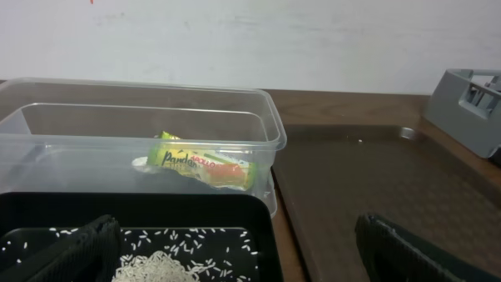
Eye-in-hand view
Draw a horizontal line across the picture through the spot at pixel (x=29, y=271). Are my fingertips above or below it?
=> Above
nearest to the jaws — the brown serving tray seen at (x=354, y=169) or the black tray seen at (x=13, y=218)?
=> The black tray
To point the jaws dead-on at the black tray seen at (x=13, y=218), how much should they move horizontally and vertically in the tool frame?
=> Left by 0.215 m, then down by 0.116 m
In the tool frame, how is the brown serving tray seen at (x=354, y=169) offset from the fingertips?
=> Right by 0.169 m, then down by 0.147 m, then forward by 0.255 m
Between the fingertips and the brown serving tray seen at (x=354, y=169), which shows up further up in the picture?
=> The brown serving tray seen at (x=354, y=169)
